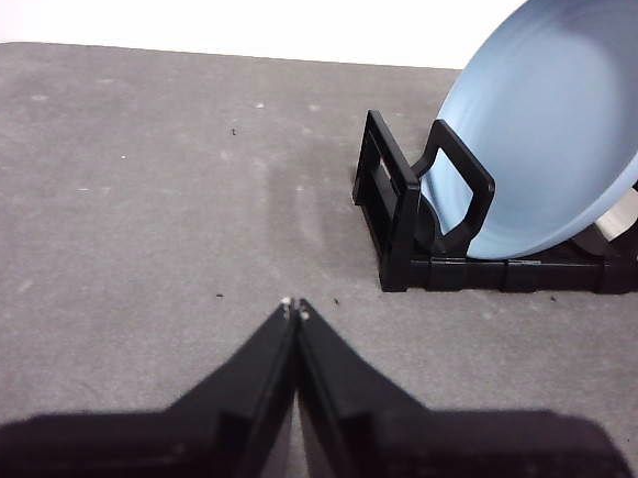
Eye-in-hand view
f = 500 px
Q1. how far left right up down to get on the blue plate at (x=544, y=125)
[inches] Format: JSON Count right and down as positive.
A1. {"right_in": 6.7, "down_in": -0.4}

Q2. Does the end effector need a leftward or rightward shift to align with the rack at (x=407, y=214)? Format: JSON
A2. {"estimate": "right"}

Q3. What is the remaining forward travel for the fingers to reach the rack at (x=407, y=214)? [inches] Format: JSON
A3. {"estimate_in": 6.2}

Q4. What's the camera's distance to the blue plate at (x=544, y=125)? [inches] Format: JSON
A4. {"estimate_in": 13.5}

